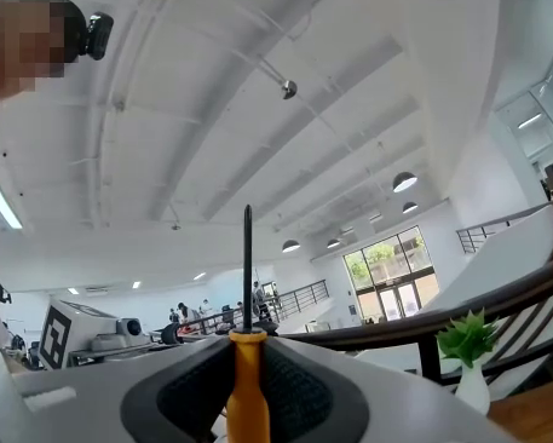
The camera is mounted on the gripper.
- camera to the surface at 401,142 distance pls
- approx. 4.35 m
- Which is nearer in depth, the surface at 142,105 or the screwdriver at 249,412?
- the screwdriver at 249,412
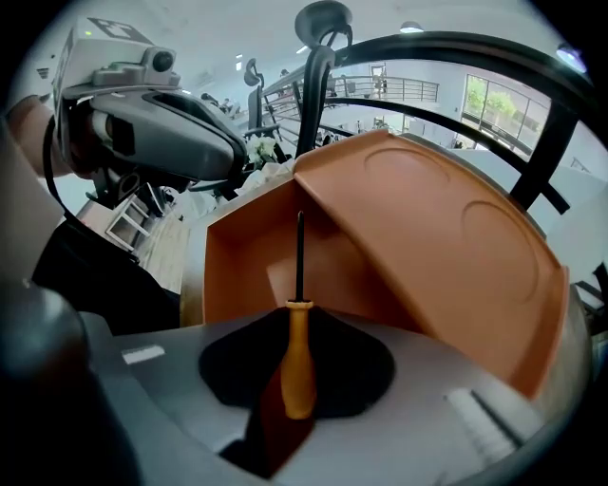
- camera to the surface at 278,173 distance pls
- approx. 0.84 m
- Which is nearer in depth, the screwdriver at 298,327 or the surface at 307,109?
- the screwdriver at 298,327
